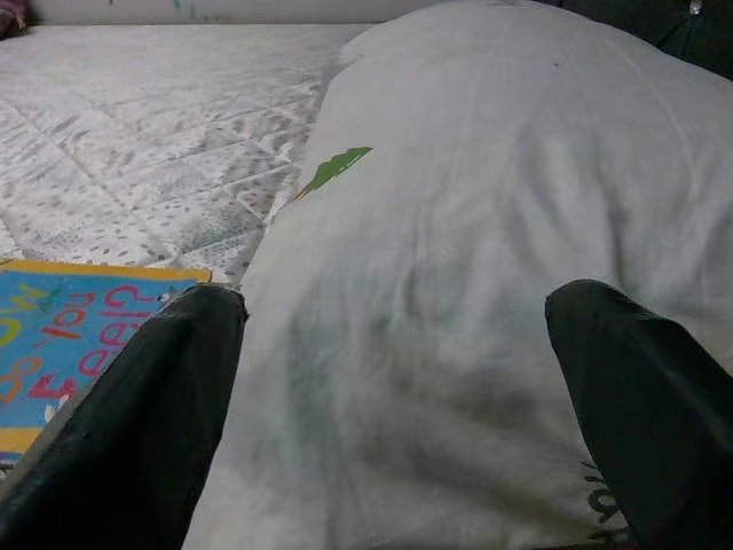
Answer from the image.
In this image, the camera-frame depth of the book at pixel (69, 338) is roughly 33.3 centimetres.
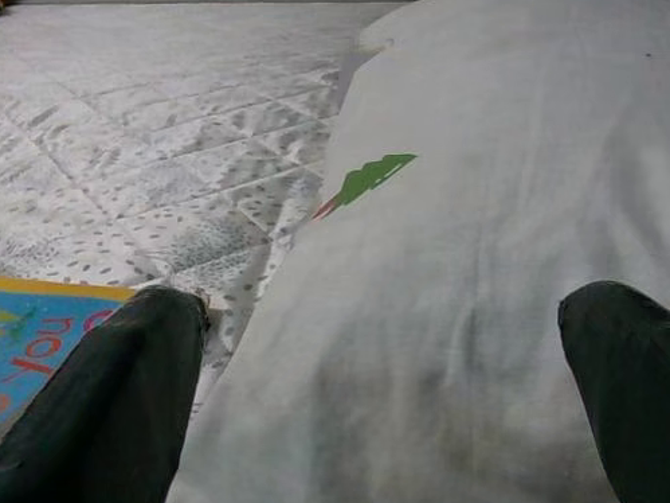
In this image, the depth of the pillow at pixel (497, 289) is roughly 18.0 centimetres.
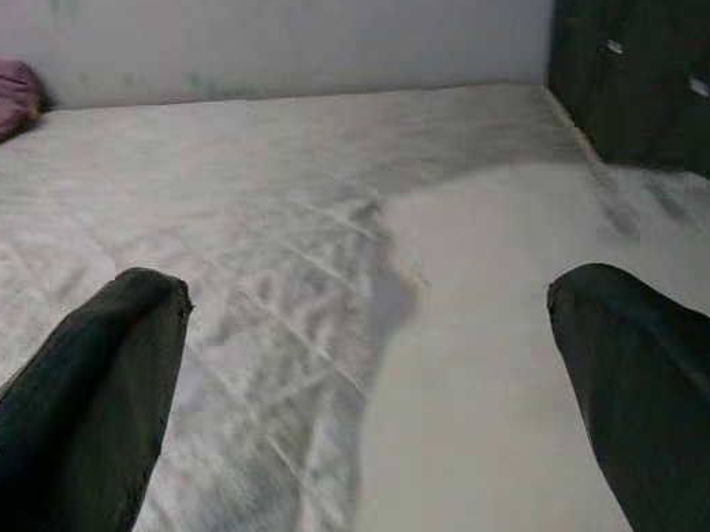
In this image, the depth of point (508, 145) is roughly 94.6 centimetres.
